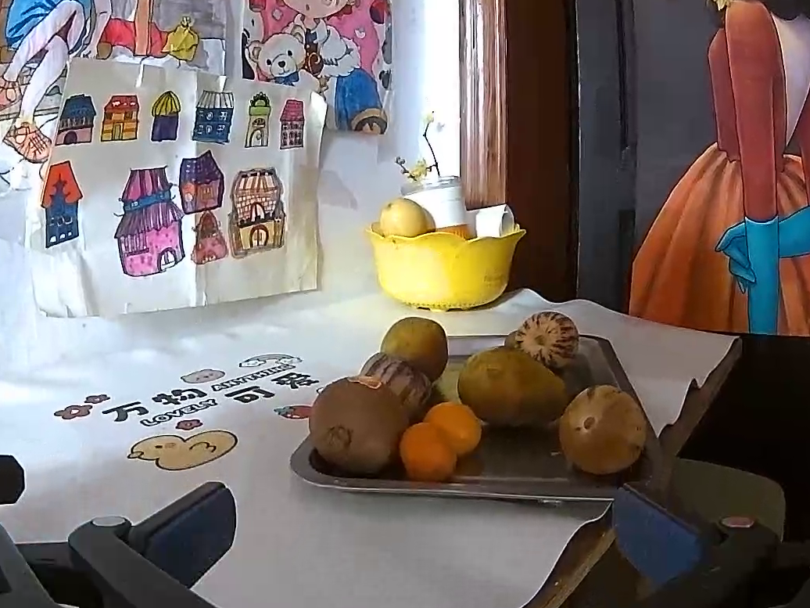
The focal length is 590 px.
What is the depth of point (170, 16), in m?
0.509
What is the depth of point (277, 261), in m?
0.690
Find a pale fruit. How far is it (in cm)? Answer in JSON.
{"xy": [406, 218], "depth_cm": 66.4}
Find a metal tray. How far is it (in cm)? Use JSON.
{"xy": [514, 462], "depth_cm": 32.9}
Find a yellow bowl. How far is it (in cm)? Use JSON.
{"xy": [440, 268], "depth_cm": 68.6}
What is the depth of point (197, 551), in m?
0.102
